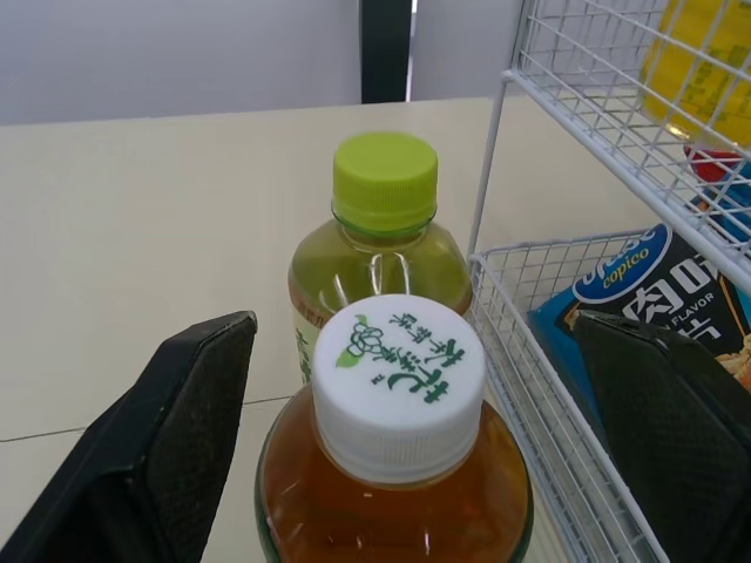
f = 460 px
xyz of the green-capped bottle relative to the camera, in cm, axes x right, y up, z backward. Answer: 0.1, 1.0, -13.2
